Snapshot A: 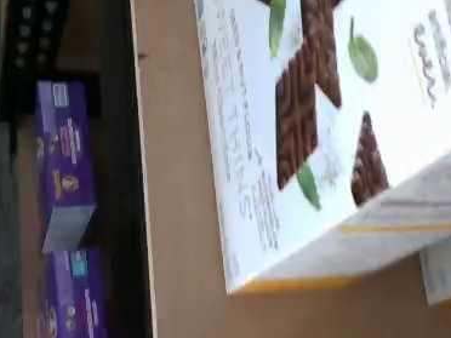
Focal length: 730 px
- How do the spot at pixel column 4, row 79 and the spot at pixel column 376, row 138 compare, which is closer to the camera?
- The spot at pixel column 376, row 138
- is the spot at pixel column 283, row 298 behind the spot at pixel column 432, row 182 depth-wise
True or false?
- True
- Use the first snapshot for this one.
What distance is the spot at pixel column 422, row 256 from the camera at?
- Approx. 322 millimeters
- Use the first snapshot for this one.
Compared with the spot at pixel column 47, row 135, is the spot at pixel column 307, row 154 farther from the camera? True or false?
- False
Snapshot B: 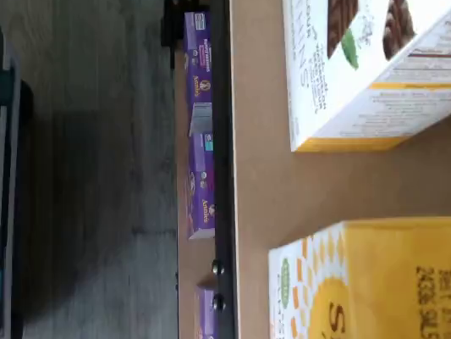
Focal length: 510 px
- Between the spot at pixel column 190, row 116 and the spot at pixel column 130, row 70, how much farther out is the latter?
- Approx. 207 millimeters
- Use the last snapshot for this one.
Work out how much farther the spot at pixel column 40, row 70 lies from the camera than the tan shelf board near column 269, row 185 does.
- Approx. 743 millimeters
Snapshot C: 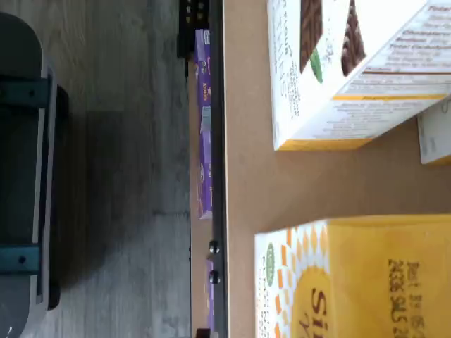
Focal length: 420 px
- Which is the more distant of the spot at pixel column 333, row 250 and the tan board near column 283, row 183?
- The tan board near column 283, row 183
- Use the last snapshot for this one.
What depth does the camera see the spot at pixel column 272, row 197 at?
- Approx. 254 millimeters
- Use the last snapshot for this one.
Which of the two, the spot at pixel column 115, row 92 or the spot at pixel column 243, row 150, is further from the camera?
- The spot at pixel column 115, row 92
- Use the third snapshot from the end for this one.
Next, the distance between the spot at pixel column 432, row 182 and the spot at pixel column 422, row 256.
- Approx. 158 millimeters
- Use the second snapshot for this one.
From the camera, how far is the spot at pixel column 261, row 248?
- Approx. 252 millimeters
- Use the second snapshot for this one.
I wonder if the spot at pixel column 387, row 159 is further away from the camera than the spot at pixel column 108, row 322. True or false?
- False
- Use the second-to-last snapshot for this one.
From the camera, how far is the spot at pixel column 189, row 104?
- Approx. 792 millimeters
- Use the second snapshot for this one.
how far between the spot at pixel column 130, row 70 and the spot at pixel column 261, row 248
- Approx. 836 millimeters
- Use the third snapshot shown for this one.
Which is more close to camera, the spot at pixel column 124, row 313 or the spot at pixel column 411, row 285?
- The spot at pixel column 411, row 285
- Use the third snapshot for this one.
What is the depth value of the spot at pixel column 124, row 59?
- Approx. 1014 millimeters
